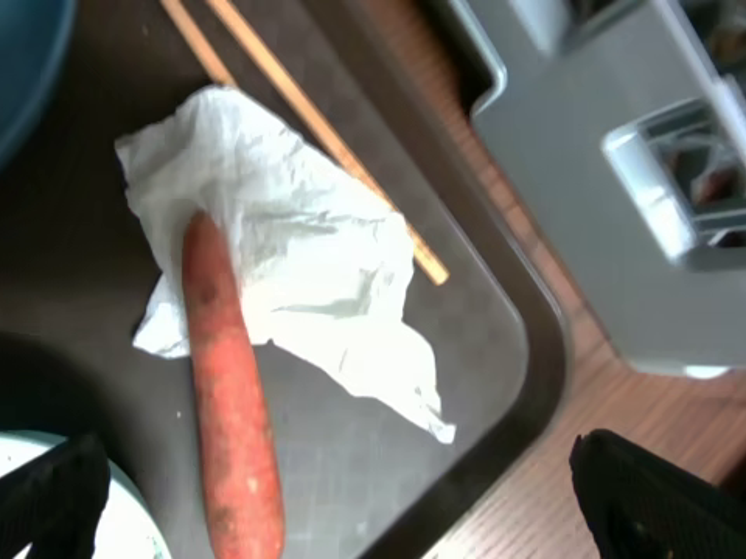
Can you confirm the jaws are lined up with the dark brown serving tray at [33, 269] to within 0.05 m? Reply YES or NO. NO
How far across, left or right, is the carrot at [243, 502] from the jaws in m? left 0.034 m
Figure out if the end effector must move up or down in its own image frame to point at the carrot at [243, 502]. down
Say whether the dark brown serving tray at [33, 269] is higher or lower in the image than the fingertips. higher
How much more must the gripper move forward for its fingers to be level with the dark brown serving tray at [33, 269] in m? 0.096 m
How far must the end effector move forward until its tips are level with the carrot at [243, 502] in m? 0.053 m
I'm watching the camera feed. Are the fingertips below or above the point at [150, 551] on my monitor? above
